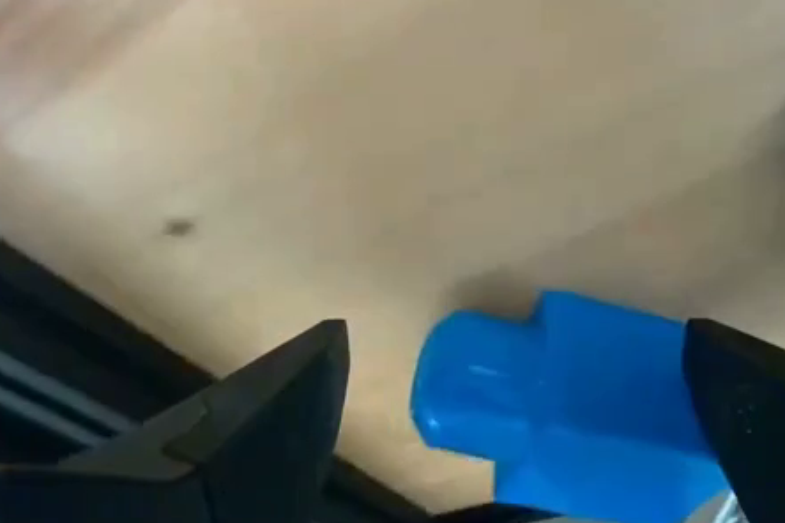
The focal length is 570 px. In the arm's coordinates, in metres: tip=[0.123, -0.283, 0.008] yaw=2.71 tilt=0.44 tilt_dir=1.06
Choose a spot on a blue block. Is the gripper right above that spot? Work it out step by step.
Blue block: at (550, 394)
Going straight down, the gripper lands at: (512, 346)
Error right in the image ≈ 0.007 m
Error up in the image ≈ 0.002 m
Image right, in the arm's axes = (cos(yaw), sin(yaw)) = (cos(2.71), sin(2.71)) = (-0.908, 0.418)
Image up, in the arm's axes = (-sin(yaw), cos(yaw)) = (-0.418, -0.908)
Move = error right × image right + error up × image up = 0.007 × (-0.908, 0.418) + 0.002 × (-0.418, -0.908) = (-0.007, 0.001) m
Target = tip + move = (0.123, -0.283) + (-0.007, 0.001) = (0.116, -0.282) m
Distance to move = √((-0.007)² + 0.001²) = 0.007 m
Lined up (within 0.02 m)? 0.007 < 0.02, so yes
